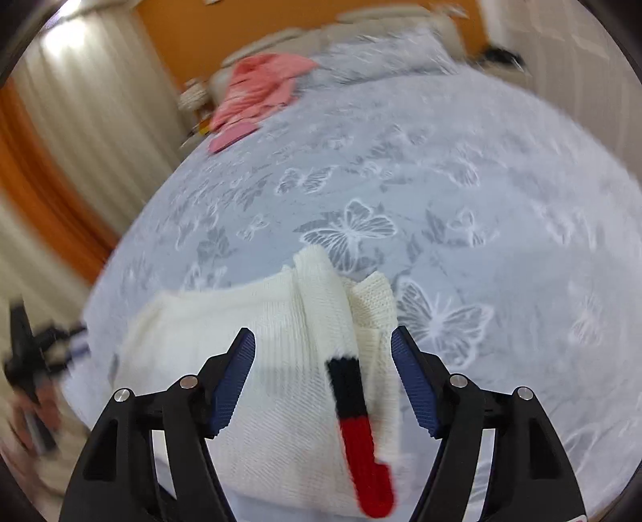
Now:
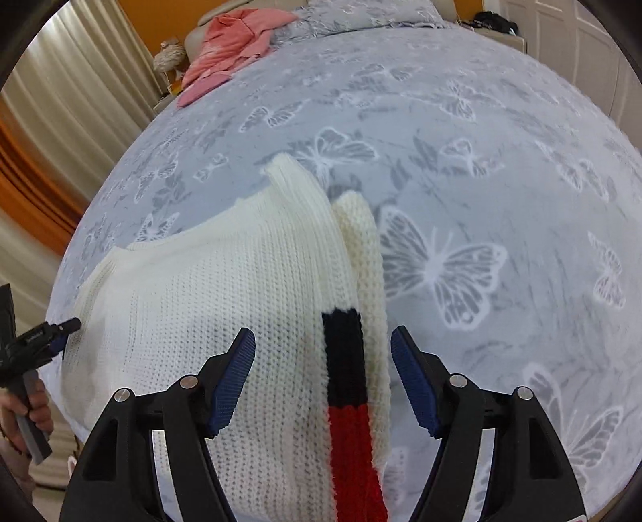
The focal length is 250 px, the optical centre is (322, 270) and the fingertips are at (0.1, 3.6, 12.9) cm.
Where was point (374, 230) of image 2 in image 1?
[392, 301]
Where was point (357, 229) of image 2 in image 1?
[380, 301]
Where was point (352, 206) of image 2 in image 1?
[376, 283]
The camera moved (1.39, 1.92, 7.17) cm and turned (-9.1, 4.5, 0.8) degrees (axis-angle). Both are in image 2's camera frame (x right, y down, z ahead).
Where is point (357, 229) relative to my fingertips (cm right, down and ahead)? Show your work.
Match in image 1: (380, 301)
Lens distortion: small
With the camera's turn undone = (380, 301) rotated by (9.1, -4.5, -0.8) degrees = (359, 260)
Disparity in y = 260 - 229 = 31 px
Pixels from centre = 260 - 270 = -10 px
Depth = (focal length * move down - pixels from centre * move ahead) / disparity = (250 * 1.92 - (-10) * 7.17) / 31 = (480 - (-71.7)) / 31 = 551.7 / 31 = 17.8 cm
Right of the camera = (x - centre x) * depth / focal length = (357 - 322) * 17.8 / 250 = 2.5 cm
Down from the camera = (y - centre y) * depth / focal length = (229 - 270) * 17.8 / 250 = -2.9 cm
From the fingertips = (right, down, depth) - fingertips = (2.5, -2.9, 17.8) - (0.1, 3.6, 12.9) = (2.4, -6.5, 4.9) cm
Would the fingertips close on that exact spot? no
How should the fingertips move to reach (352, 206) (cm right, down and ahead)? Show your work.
Match in image 1: (376, 283)
Lens distortion: small
With the camera's turn undone = (376, 283) rotated by (9.1, -4.5, -0.8) degrees = (356, 243)
Disparity in y = 243 - 206 = 37 px
Pixels from centre = 243 - 270 = -27 px
Depth = (focal length * move down - pixels from centre * move ahead) / disparity = (250 * 1.92 - (-27) * 7.17) / 37 = (480 - (-193.59)) / 37 = 673.59 / 37 = 18.2 cm
Right of the camera = (x - centre x) * depth / focal length = (352 - 322) * 18.2 / 250 = 2.2 cm
Down from the camera = (y - centre y) * depth / focal length = (206 - 270) * 18.2 / 250 = -4.7 cm
From the fingertips = (right, down, depth) - fingertips = (2.2, -4.7, 18.2) - (0.1, 3.6, 12.9) = (2.1, -8.3, 5.3) cm
Would the fingertips close on that exact spot? no
